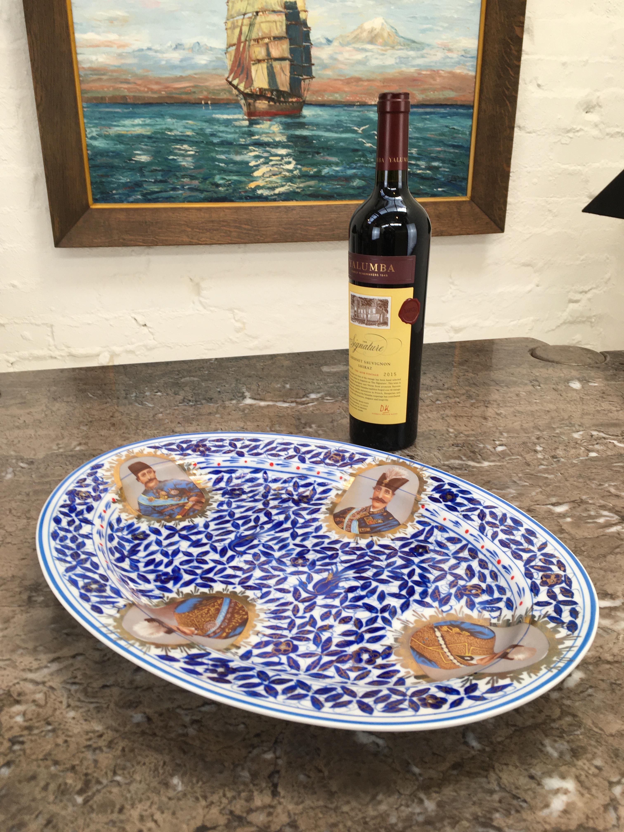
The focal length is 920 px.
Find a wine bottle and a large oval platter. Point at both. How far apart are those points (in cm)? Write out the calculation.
Wine bottle: at (386, 292), depth ≈ 77.1 cm
Large oval platter: at (316, 578), depth ≈ 65.9 cm
Gap across the image ≈ 22.9 cm
Depth gap = 77.1 - 65.9 = 11.2 cm
Straight-line distance = sqrt(gap across the image^2 + depth gap^2) = sqrt(22.9^2 + 11.2^2) = 25.5 cm
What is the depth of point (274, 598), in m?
0.638
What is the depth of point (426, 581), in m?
0.649
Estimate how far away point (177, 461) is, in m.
0.785
